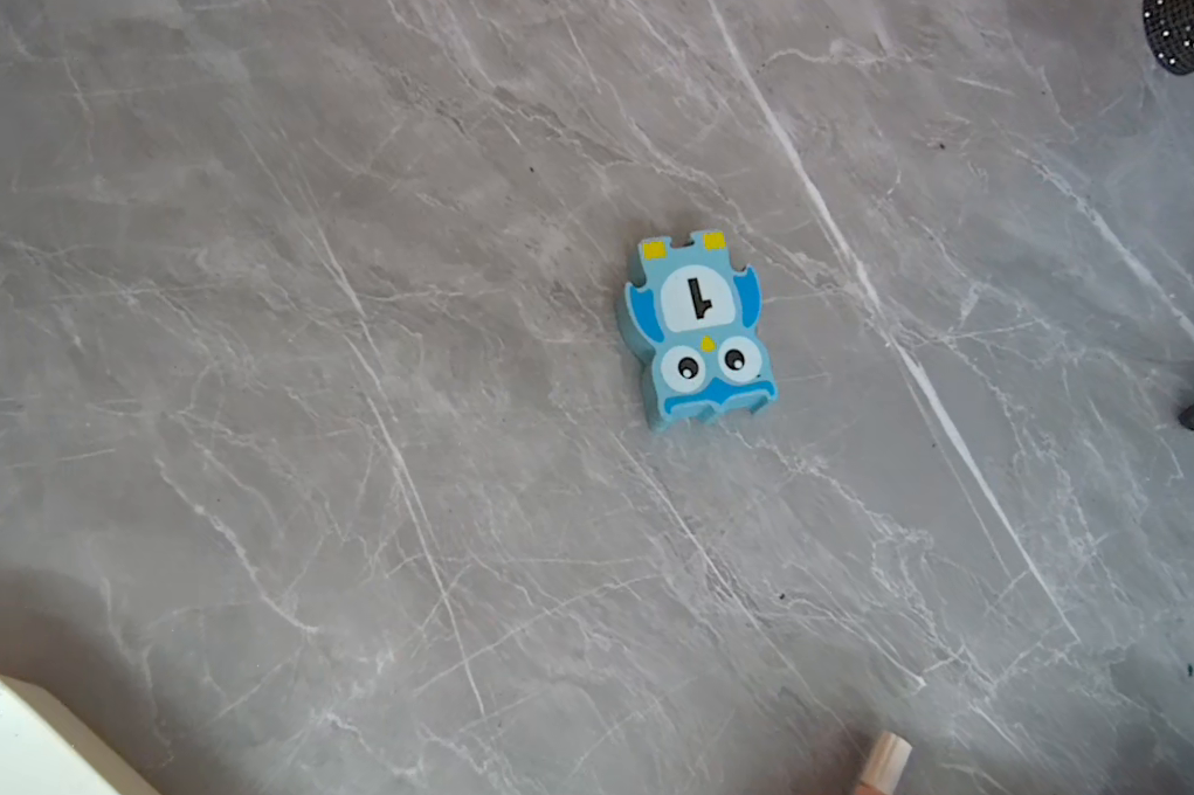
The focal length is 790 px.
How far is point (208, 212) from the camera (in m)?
0.31
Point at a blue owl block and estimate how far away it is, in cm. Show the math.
Position in the image: (689, 302)
Edges: (677, 242), (713, 416)
Apparent size = sqrt((713 - 677)^2 + (416 - 242)^2) = 178 px
Physical size ≈ 6.6 cm
Depth = focal length * physical size / apparent size = 790 * 6.6 / 178 = 29.3 cm
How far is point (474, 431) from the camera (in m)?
0.30
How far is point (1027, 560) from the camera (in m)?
0.32
